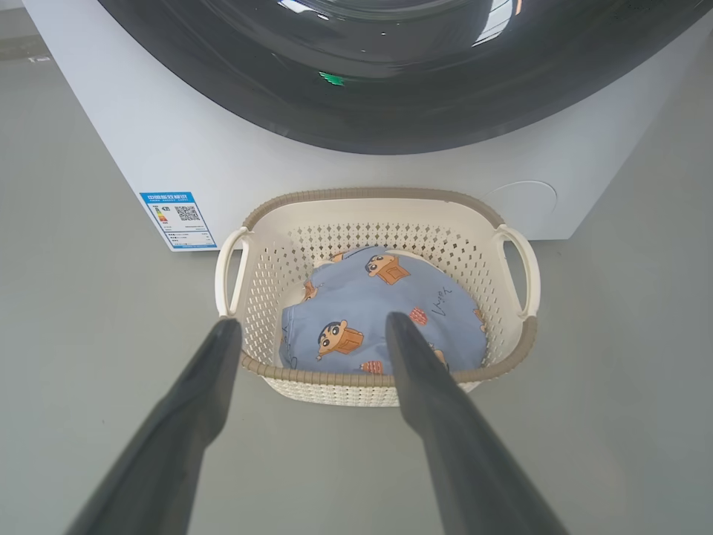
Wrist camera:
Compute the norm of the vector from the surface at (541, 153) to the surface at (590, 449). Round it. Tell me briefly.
roughly 31 cm

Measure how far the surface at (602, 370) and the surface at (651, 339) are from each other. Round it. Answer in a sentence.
They're about 8 cm apart.

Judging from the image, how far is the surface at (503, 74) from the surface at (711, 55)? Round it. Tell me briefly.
Approximately 101 cm.

